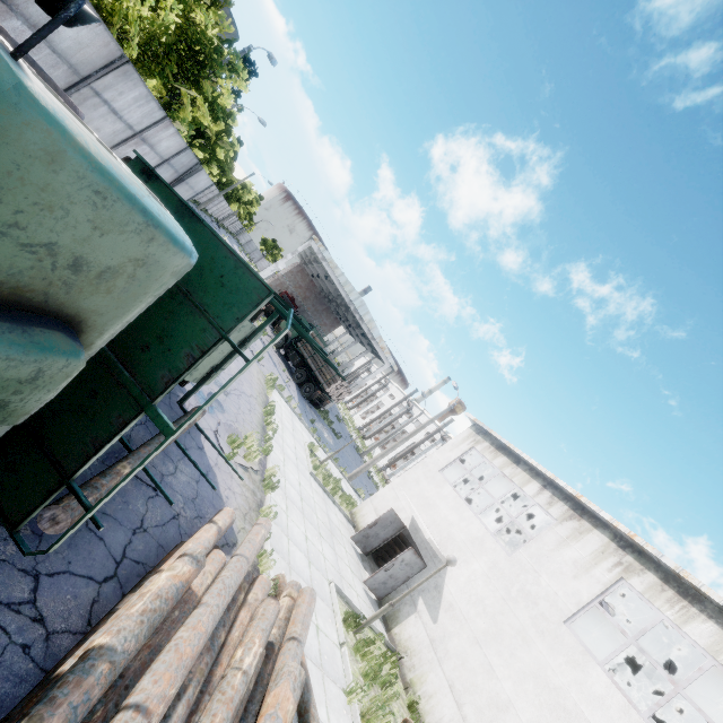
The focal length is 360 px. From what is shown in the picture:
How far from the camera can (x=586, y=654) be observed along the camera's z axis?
916 cm

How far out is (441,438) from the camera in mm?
50812

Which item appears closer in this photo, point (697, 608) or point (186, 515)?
point (186, 515)

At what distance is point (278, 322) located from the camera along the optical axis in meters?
42.1

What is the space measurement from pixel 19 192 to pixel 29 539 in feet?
12.9

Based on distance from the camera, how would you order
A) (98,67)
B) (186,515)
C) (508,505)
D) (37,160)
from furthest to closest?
(508,505)
(98,67)
(186,515)
(37,160)

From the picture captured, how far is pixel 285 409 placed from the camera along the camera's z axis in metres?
20.0

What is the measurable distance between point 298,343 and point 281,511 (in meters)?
21.6

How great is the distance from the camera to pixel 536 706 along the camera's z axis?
888cm

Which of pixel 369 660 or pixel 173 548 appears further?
pixel 369 660

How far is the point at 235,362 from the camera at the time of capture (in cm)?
1648

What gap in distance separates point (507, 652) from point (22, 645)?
37.2ft

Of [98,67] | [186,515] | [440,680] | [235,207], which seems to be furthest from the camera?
[235,207]

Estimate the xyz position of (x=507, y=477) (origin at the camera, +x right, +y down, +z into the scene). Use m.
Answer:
(6.11, 4.83, 15.09)

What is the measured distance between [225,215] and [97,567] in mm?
75907

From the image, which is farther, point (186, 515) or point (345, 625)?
point (345, 625)

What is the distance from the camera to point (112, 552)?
4.67 m

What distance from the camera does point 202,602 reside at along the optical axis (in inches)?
170

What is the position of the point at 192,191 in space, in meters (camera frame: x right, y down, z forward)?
(-7.82, -7.87, 16.73)

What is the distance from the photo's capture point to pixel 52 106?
5.61 ft

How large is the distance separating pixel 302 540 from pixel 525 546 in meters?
7.55

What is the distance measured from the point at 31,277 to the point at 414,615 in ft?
46.8

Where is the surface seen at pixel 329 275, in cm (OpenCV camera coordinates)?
(-310, -833, 3484)
